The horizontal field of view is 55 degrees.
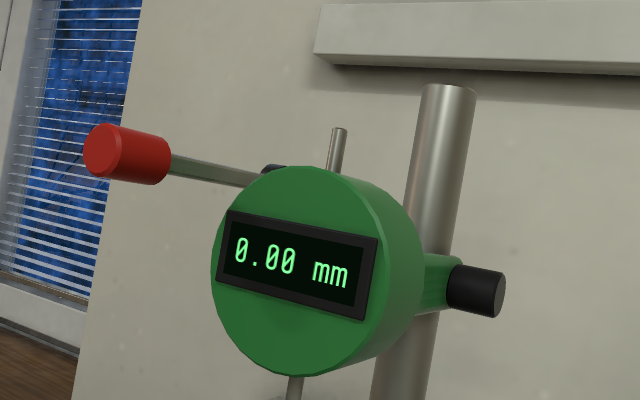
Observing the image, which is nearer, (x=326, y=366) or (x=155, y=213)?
(x=326, y=366)

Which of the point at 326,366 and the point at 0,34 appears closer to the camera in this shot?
the point at 326,366

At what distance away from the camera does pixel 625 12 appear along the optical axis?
462 mm

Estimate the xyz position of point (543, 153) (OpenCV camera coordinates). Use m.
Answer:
(0.189, -0.039, 0.515)

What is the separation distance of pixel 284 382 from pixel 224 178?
0.416 metres

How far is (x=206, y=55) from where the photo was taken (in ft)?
2.327

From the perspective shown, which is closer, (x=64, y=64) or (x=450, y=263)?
(x=450, y=263)

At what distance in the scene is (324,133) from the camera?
62.1 cm

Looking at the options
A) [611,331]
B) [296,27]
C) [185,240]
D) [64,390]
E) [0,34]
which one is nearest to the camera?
[611,331]

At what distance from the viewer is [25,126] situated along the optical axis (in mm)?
1294

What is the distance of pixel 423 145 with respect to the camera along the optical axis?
0.325 m

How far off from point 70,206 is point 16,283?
0.220m

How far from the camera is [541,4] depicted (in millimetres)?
493

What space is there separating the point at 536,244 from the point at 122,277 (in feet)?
1.589

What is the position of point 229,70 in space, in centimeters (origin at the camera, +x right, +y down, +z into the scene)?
(-10.3, -14.7, 69.0)

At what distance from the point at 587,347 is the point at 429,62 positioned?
0.276m

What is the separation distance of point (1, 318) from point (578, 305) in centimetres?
117.4

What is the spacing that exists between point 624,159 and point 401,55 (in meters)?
0.206

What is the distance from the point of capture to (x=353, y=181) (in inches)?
8.64

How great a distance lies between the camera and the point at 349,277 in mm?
204

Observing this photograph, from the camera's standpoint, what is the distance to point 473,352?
527 mm

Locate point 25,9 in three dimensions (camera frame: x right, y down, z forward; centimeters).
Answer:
(-61.6, -39.8, 127.4)

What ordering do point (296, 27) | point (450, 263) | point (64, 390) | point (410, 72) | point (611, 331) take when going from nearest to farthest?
1. point (450, 263)
2. point (611, 331)
3. point (410, 72)
4. point (296, 27)
5. point (64, 390)
